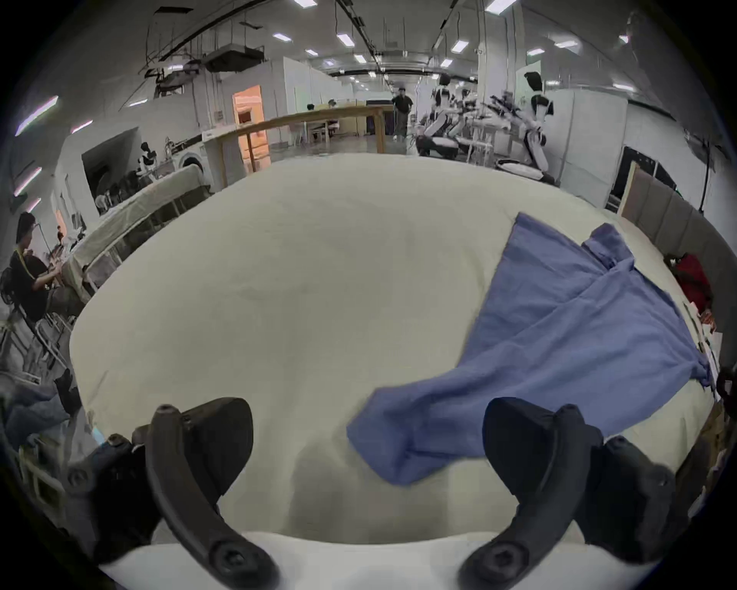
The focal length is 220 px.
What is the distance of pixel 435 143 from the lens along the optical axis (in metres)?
2.799

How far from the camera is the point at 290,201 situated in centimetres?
41.8

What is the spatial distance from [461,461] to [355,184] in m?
0.534

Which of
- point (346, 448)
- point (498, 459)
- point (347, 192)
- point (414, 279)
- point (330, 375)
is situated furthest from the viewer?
point (347, 192)

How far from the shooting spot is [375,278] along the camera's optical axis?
0.731 feet

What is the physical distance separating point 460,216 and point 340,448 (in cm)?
36.8

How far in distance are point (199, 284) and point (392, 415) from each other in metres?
0.276

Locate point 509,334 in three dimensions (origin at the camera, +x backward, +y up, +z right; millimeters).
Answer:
(-163, -34, 122)

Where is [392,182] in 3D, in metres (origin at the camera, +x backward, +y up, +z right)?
(-0.491, 0.279, 0.059)

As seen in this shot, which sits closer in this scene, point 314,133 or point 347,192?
point 347,192

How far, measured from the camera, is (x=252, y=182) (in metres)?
0.636

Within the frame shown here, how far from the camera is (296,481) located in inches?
3.75

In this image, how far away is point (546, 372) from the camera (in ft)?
0.434

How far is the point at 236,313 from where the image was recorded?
0.628ft

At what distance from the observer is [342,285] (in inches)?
8.50

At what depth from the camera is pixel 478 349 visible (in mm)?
156

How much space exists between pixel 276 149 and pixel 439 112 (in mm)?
5074

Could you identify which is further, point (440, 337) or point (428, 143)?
point (428, 143)

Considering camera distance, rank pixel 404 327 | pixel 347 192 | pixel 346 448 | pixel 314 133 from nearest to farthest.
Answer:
pixel 346 448 < pixel 404 327 < pixel 347 192 < pixel 314 133

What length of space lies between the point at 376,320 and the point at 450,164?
0.837 m

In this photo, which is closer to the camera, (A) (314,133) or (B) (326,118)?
(B) (326,118)

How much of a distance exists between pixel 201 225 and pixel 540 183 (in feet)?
4.276

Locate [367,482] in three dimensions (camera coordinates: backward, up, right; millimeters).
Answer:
(-95, -107, -1)
